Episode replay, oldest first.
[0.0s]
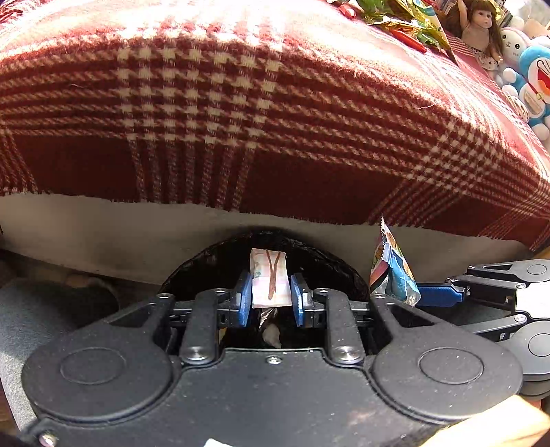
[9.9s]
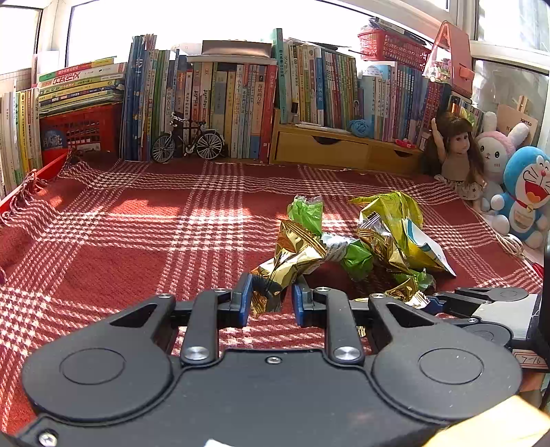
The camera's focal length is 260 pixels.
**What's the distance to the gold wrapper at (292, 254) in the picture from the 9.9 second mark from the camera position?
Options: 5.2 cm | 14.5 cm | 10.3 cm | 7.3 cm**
14.5 cm

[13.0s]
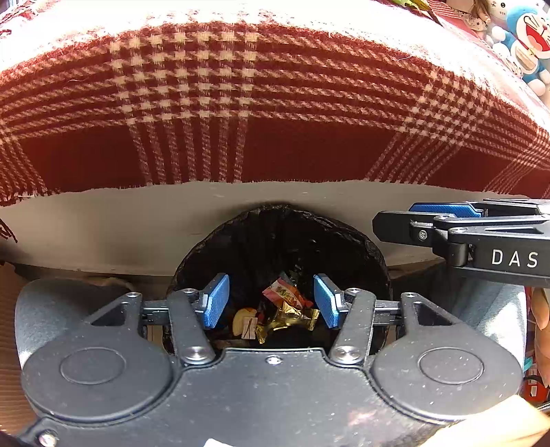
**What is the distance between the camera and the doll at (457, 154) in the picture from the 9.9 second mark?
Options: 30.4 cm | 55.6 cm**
55.6 cm

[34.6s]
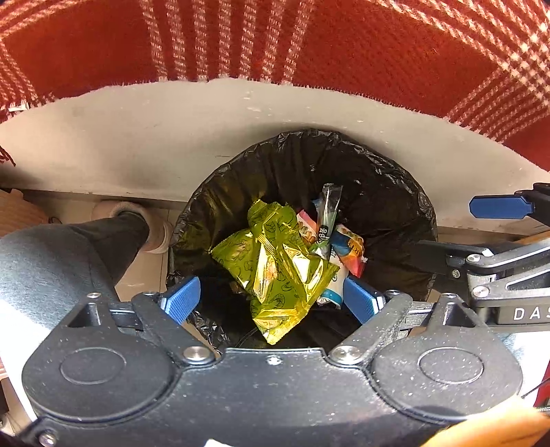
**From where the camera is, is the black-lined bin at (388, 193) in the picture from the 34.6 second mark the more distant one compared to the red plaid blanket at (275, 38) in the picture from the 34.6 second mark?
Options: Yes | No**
Yes

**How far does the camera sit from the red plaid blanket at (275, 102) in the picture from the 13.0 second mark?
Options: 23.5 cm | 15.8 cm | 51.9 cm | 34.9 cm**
15.8 cm

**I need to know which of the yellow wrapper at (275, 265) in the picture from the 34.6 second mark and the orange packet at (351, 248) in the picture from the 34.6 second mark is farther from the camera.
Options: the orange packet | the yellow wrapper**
the orange packet

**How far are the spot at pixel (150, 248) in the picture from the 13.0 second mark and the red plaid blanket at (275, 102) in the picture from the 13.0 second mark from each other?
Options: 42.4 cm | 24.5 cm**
42.4 cm

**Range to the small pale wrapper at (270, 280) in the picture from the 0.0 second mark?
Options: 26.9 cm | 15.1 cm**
15.1 cm

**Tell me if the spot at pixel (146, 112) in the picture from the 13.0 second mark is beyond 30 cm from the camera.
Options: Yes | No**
No

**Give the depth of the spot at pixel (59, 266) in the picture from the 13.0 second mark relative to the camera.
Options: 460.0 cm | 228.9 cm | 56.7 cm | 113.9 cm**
56.7 cm

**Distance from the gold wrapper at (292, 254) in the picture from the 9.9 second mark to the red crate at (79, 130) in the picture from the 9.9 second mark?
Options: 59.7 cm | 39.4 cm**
59.7 cm

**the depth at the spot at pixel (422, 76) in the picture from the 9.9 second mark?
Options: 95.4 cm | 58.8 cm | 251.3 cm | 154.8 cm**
58.8 cm

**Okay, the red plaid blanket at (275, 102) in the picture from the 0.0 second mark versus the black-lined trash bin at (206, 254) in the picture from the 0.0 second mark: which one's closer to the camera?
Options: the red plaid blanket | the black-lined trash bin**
the red plaid blanket

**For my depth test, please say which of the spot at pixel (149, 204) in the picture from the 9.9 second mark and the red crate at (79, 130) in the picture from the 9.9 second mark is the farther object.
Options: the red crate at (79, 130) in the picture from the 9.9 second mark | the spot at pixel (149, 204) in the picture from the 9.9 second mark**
the red crate at (79, 130) in the picture from the 9.9 second mark

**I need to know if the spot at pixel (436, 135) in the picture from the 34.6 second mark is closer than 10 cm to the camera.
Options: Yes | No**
No

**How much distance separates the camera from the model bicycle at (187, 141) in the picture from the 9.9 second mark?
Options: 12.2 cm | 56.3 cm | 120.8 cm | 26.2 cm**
56.3 cm

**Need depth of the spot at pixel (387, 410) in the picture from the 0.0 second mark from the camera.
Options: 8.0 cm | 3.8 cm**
3.8 cm

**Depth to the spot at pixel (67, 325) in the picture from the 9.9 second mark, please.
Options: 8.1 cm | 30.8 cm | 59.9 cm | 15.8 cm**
15.8 cm

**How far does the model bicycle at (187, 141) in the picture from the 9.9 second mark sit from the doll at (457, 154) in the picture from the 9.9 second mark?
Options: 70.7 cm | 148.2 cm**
70.7 cm

